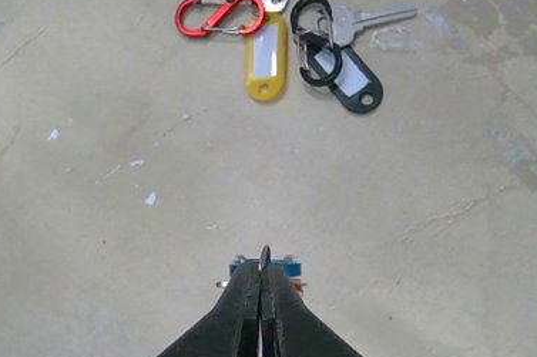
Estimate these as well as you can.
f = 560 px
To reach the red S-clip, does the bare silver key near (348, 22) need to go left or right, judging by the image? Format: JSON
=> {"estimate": "left"}
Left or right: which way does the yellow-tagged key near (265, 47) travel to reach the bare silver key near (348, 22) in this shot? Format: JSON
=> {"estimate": "right"}
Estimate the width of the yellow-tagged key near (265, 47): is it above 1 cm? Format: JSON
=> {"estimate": true}
